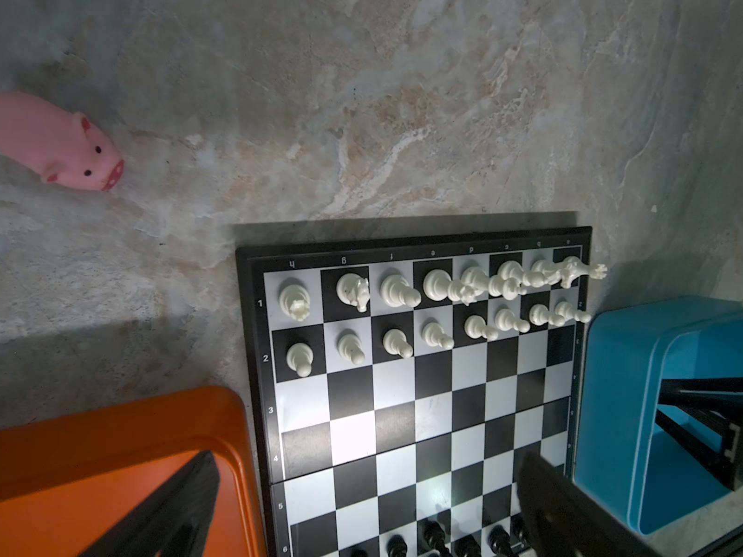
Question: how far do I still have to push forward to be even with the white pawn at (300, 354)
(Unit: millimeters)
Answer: About 89 millimeters

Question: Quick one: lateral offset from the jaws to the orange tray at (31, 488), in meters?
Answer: Left by 0.13 meters

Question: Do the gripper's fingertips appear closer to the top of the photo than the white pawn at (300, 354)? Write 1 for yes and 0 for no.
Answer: 0

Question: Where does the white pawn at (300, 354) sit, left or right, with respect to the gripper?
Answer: Left

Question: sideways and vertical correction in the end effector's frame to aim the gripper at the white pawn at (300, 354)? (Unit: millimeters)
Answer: Left by 38 millimeters, down by 30 millimeters

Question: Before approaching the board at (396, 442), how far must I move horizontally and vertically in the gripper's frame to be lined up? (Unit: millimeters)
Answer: Right by 23 millimeters, down by 110 millimeters

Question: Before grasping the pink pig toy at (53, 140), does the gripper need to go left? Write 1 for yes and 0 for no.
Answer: 1

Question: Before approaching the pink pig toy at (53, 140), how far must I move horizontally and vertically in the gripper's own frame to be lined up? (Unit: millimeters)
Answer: Left by 134 millimeters, up by 80 millimeters

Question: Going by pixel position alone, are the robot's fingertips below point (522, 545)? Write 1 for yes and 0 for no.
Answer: 0

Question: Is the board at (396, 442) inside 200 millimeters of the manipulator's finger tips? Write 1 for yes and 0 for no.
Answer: 1

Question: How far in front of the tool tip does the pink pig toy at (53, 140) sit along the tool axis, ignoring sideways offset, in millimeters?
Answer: About 88 millimeters

